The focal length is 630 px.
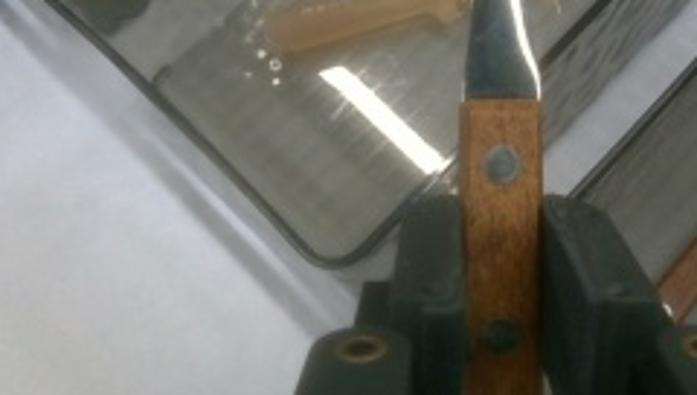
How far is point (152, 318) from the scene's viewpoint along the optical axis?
0.830ft

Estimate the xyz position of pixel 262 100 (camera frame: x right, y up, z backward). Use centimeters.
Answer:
(-3.5, 4.1, -27.5)

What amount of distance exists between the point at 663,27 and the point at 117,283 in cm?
24.2

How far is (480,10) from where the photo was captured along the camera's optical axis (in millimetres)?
87

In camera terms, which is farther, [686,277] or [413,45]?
[413,45]

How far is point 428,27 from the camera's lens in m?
0.270

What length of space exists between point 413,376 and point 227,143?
21.5cm

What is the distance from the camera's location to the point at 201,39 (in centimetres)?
29.1

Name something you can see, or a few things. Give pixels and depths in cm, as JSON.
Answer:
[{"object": "fork handle", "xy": [498, 187], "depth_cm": 8.1}, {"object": "wooden-handled spoon", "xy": [364, 15], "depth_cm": 26.5}]

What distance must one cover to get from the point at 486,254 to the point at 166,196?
21.0 cm

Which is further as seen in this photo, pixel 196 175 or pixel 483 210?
pixel 196 175

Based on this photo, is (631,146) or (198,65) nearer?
(631,146)

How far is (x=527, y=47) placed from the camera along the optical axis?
84mm

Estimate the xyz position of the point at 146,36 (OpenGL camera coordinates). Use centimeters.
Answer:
(-8.0, 6.5, -27.1)

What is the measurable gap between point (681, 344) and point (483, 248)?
0.027 metres

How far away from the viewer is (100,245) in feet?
0.882

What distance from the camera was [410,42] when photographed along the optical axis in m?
0.270

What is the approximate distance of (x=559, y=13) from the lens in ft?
0.850
